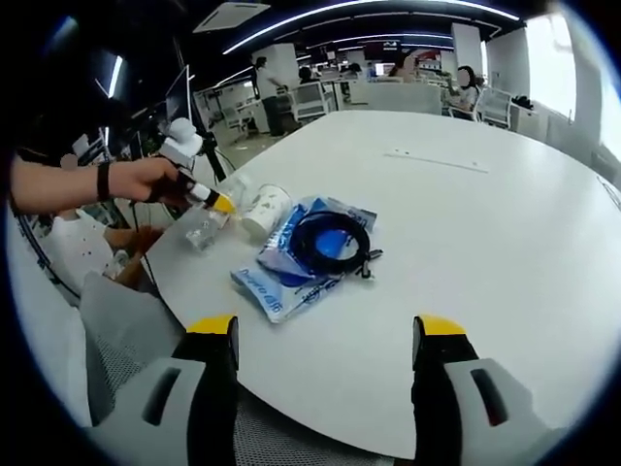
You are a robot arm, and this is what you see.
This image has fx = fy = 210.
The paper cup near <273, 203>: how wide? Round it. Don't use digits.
five centimetres

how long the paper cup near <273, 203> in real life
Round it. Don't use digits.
nine centimetres

